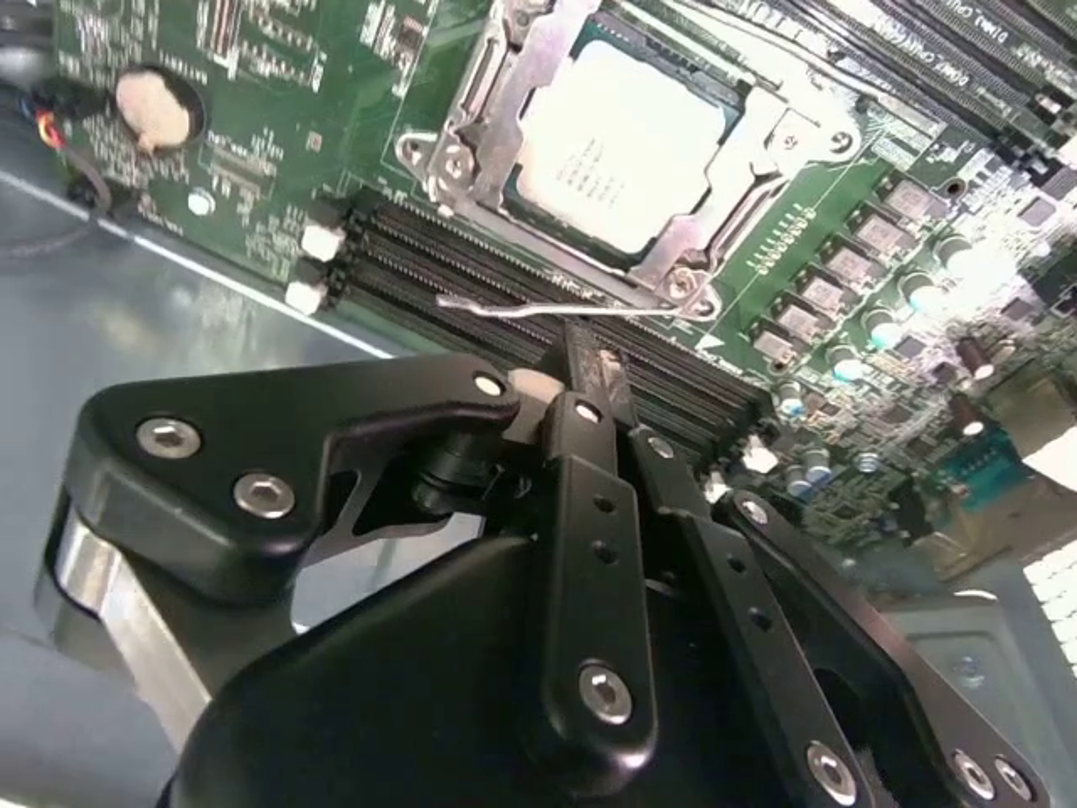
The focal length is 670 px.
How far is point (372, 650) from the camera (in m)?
0.06
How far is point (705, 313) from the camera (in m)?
0.20
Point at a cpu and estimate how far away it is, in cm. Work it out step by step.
Position in the image: (613, 145)
Opposite edges: (534, 103), (698, 198)
Size in pixels = √((698 − 534)² + (198 − 103)²) = 190 px
Actual size ≈ 4.8 cm
Distance = focal length × actual size ÷ size in pixels = 670 × 4.8 ÷ 190 = 16.9 cm
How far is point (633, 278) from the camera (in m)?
0.19
